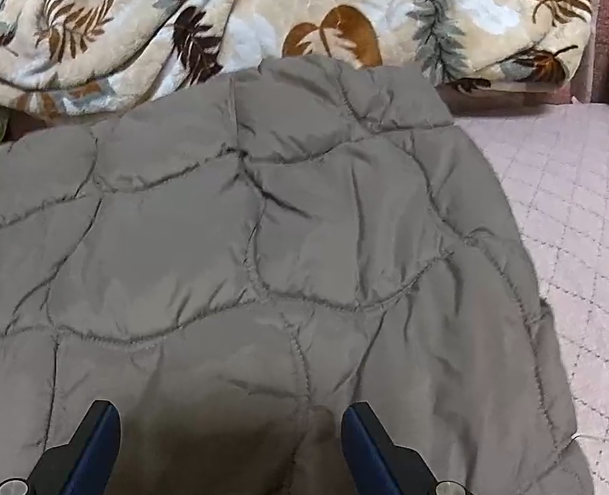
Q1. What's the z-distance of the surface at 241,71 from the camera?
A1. The depth at the surface at 241,71 is 25.3 centimeters.

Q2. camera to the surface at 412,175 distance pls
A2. The surface at 412,175 is at a depth of 21.2 centimeters.

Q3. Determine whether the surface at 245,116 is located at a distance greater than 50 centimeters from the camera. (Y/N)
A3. N

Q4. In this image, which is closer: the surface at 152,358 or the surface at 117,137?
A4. In the depth comparison of the surface at 152,358 and the surface at 117,137, the closer one is the surface at 152,358.

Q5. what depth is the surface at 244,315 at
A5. Looking through the camera, the surface at 244,315 is about 15.6 centimeters away.

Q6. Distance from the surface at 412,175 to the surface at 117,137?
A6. Between the surface at 117,137 and the surface at 412,175, the distance is 17.9 centimeters.

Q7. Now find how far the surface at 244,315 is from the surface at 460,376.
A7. Measured point to point, the surface at 460,376 and the surface at 244,315 are 8.4 centimeters apart.

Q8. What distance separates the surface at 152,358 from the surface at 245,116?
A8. From the surface at 152,358 to the surface at 245,116 it is 15.1 centimeters.

